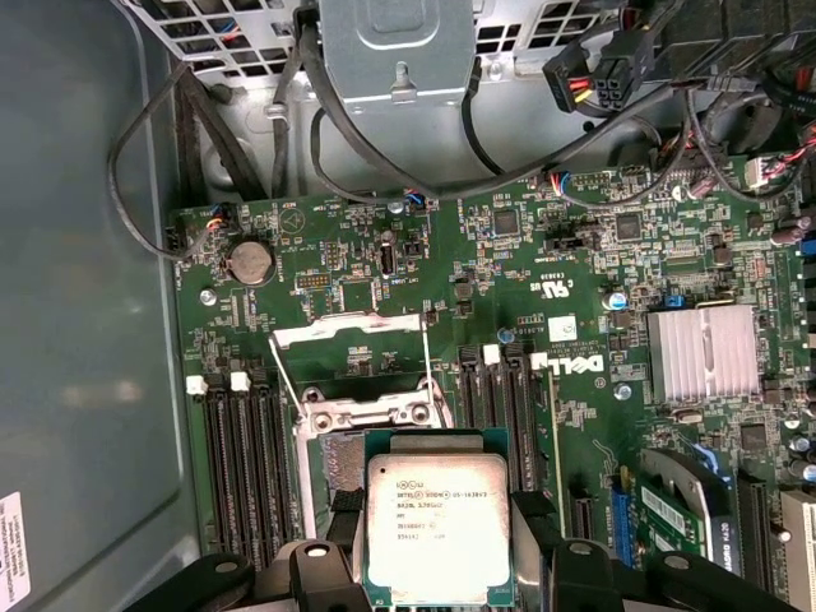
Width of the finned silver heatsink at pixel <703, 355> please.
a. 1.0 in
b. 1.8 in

b

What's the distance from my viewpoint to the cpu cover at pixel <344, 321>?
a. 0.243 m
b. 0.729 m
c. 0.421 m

a

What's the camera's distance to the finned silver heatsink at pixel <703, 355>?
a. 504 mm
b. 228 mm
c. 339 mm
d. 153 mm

b

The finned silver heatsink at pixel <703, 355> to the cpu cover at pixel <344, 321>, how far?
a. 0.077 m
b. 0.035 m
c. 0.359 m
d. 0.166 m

d

